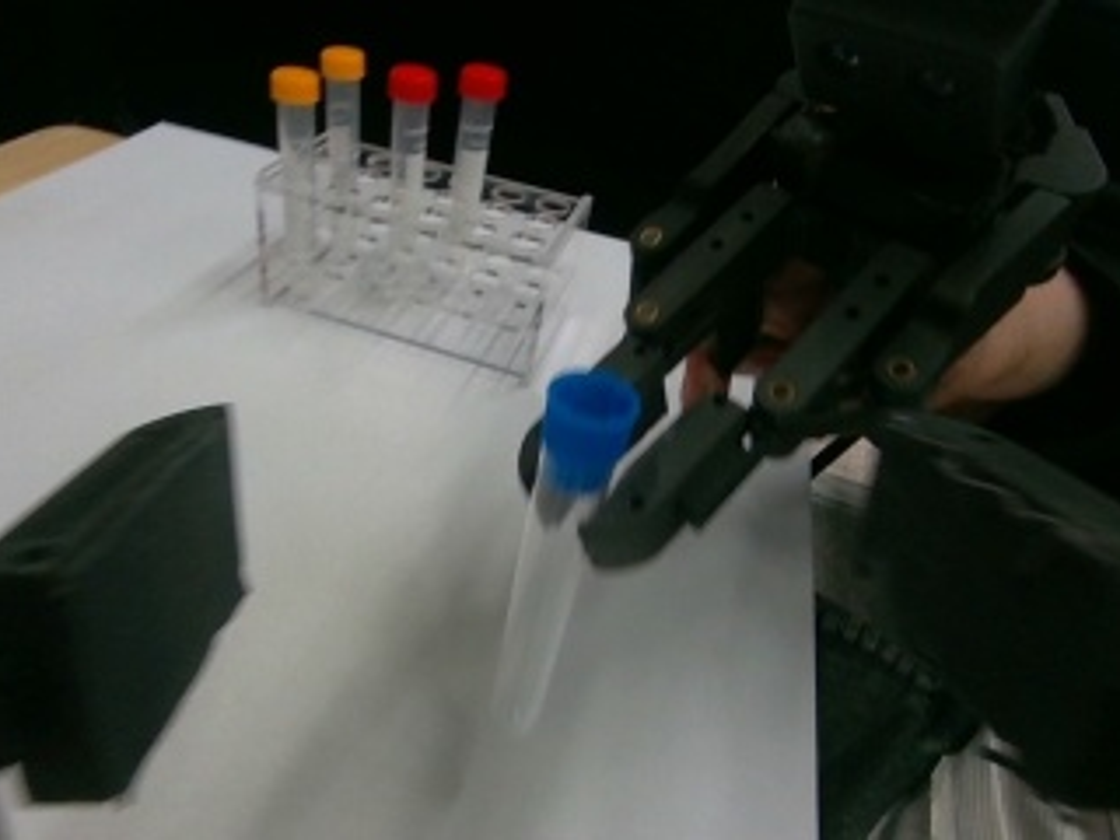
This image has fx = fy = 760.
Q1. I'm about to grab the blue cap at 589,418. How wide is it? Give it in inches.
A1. 0.6 inches.

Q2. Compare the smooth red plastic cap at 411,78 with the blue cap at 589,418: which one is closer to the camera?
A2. The blue cap.

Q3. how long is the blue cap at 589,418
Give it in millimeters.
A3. 22 millimeters.

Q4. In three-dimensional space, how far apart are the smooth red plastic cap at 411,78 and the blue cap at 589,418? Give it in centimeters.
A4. 26.7 centimeters.

